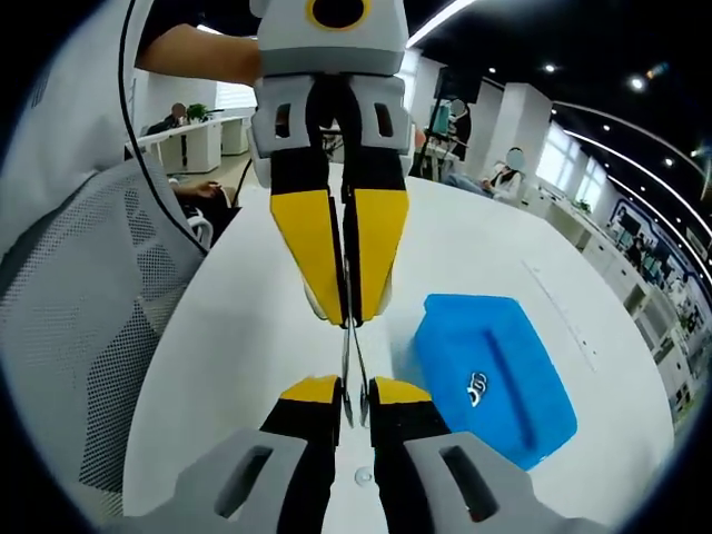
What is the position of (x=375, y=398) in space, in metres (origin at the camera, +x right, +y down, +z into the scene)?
(0.007, 0.051, 0.085)

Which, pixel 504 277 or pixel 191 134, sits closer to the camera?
pixel 504 277

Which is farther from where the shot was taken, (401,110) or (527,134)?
(527,134)

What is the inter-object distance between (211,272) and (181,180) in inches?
125.25

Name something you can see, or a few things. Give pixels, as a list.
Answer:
- tweezers (362,371)
- loose washer (364,477)

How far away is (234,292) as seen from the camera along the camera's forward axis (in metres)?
0.228

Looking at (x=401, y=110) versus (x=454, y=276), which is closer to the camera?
(x=401, y=110)

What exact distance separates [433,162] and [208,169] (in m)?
2.874

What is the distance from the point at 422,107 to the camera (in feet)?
11.111

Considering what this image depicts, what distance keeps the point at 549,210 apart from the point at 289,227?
130.59 inches

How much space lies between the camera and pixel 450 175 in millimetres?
2031

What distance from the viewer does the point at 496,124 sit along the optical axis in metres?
3.107

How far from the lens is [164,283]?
21.2 centimetres

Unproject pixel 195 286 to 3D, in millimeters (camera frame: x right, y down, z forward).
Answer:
(-182, 16, 218)

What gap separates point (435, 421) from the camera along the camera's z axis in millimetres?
66

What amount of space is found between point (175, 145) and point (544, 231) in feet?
13.433

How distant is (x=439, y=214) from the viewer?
1.694 ft

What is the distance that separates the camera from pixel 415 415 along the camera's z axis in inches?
2.81
